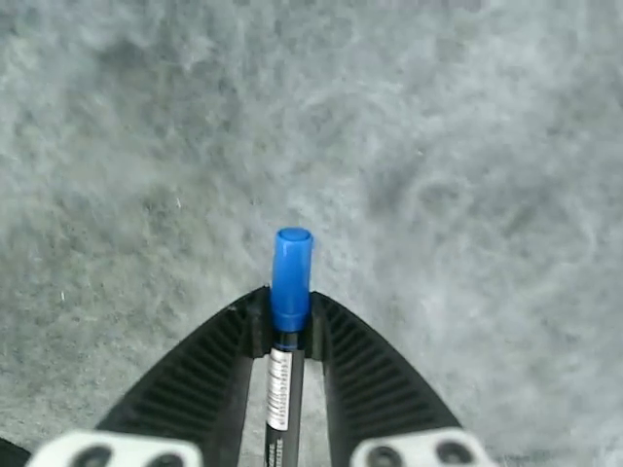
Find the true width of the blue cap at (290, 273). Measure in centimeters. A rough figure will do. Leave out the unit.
1

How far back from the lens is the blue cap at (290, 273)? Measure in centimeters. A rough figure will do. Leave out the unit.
12

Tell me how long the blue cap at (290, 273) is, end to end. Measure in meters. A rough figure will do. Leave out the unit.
0.03

